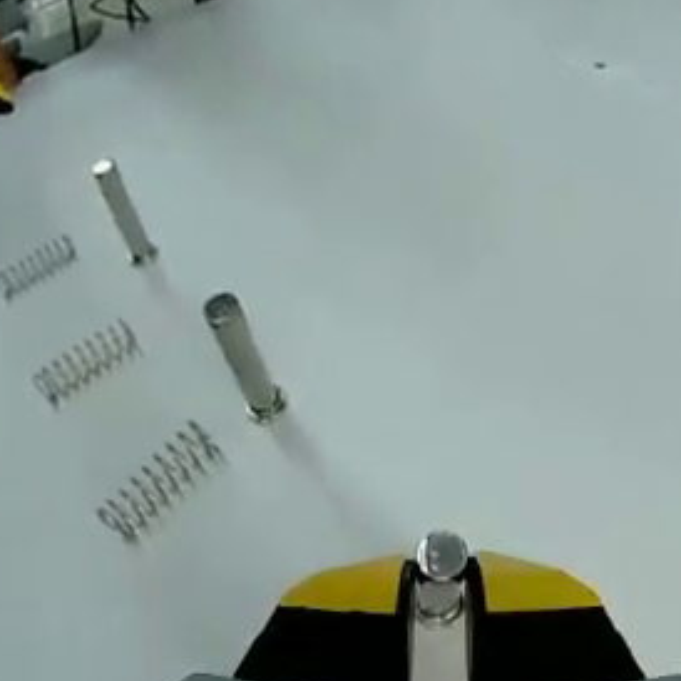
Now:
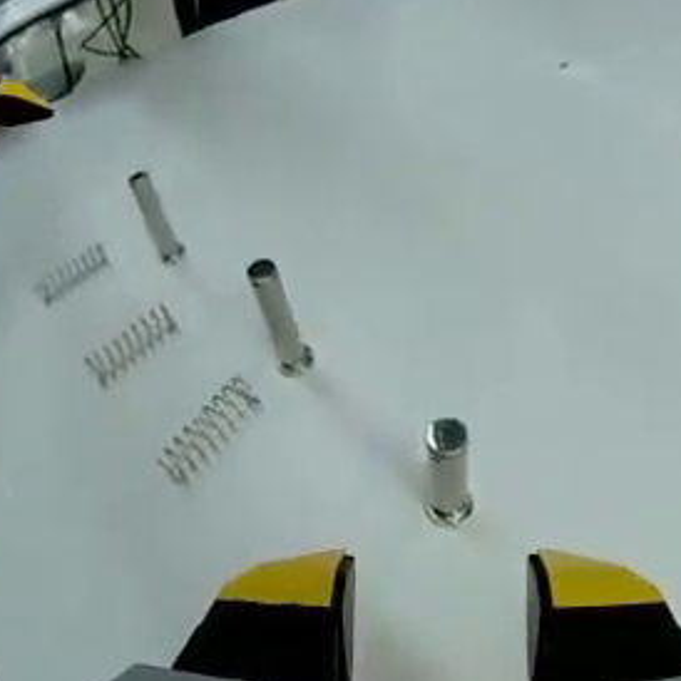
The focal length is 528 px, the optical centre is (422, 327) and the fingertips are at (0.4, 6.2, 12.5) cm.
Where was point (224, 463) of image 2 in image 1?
[172, 523]
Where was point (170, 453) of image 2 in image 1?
[113, 506]
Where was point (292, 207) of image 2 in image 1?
[279, 209]
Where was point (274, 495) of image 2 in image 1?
[230, 561]
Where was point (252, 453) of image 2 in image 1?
[206, 513]
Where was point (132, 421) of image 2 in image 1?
[81, 454]
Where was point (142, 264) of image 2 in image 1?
[111, 263]
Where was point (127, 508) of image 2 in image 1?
[68, 558]
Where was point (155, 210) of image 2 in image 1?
[125, 207]
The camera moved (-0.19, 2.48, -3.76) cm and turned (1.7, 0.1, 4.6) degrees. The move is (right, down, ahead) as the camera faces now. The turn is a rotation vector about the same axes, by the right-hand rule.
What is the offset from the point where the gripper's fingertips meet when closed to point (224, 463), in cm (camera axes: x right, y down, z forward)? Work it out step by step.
Same point in image 1: (172, 523)
Lens distortion: too large to triangulate
Depth by eye ≈ 19.9 cm
Right of the camera ≈ -8.1 cm
Down from the camera ≈ 5.5 cm
Offset = (right, down, depth) - fingertips = (-8.1, 5.5, 19.9) - (0.4, 6.2, 12.5) = (-8.5, -0.7, 7.4) cm
Would the fingertips close on that exact spot? no
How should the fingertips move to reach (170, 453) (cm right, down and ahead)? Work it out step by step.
Same point in image 1: (113, 506)
Lens distortion: too large to triangulate
Depth by eye ≈ 20.2 cm
Right of the camera ≈ -10.8 cm
Down from the camera ≈ 5.4 cm
Offset = (right, down, depth) - fingertips = (-10.8, 5.4, 20.2) - (0.4, 6.2, 12.5) = (-11.2, -0.8, 7.7) cm
Would the fingertips close on that exact spot? no
